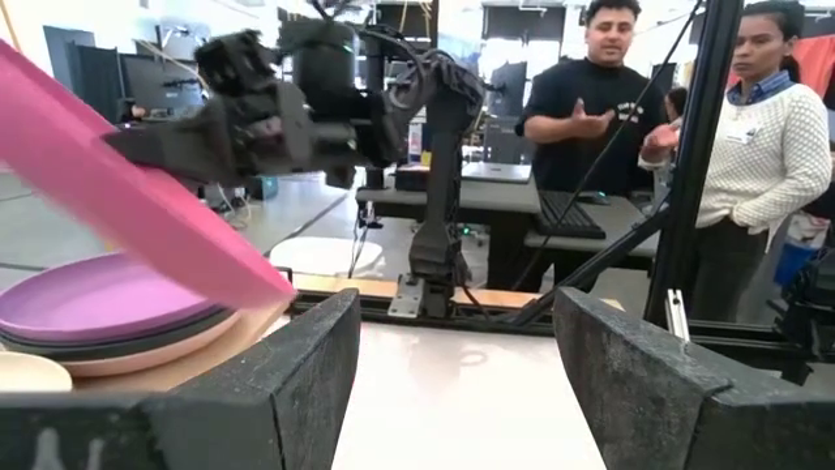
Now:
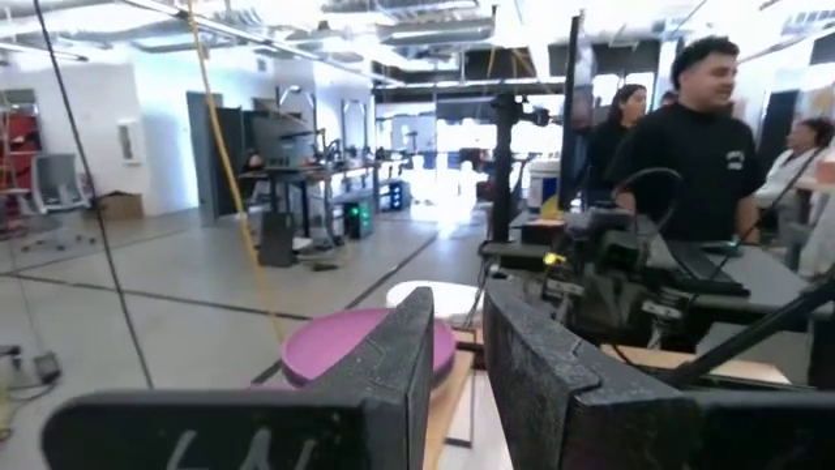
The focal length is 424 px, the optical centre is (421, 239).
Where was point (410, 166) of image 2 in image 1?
hidden
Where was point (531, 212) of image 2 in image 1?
[412, 159]
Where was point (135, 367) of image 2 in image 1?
out of view
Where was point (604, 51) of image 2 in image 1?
[512, 13]
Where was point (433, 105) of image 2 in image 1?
hidden
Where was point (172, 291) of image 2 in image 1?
[31, 259]
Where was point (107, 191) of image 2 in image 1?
out of view
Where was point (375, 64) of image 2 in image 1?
[280, 11]
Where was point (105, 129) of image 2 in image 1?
out of view
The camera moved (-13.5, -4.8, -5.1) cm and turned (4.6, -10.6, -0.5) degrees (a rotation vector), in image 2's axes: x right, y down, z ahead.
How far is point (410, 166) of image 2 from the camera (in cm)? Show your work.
In image 1: hidden, so can't triangulate
Depth: about 545.7 cm
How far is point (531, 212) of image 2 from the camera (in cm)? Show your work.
In image 1: (412, 159)
Lens distortion: small
Corrected for the turn = (412, 159) rotated by (-4.6, 10.6, 0.5) degrees = (491, 193)
Shift in x = 491 - 531 = -40 px
Pixels from centre = 491 - 421 = 70 px
Depth = (focal length * move right - pixels from centre * move ahead) / shift = (424 * (-13.5) - 70 * (-5.1)) / (-40) = (-5724 - (-357)) / (-40) = -5367 / (-40) = 134.2 cm
